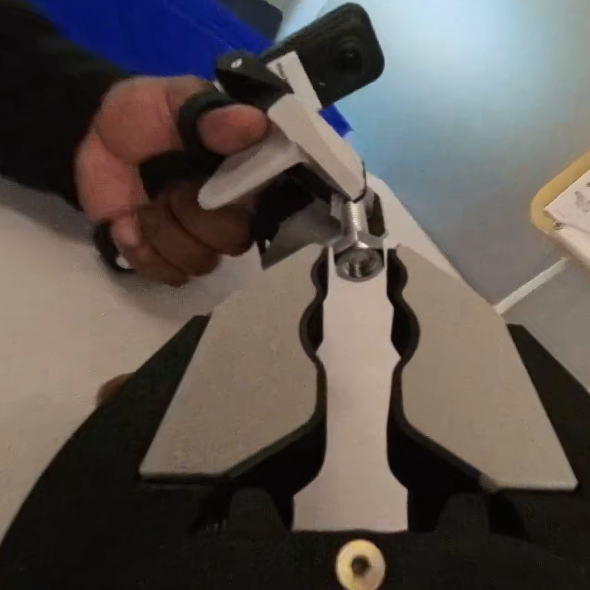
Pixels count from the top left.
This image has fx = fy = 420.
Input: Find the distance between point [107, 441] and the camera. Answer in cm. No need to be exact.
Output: It's 7 cm away.
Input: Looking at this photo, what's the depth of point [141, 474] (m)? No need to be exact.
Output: The depth is 0.07 m.
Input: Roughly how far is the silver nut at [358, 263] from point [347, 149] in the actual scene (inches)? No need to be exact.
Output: They're about 2 in apart.
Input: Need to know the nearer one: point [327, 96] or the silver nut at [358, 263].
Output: It's the silver nut at [358, 263].
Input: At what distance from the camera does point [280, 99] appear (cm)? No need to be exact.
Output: Maybe 17 cm.
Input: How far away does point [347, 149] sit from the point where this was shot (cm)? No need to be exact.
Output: About 16 cm.
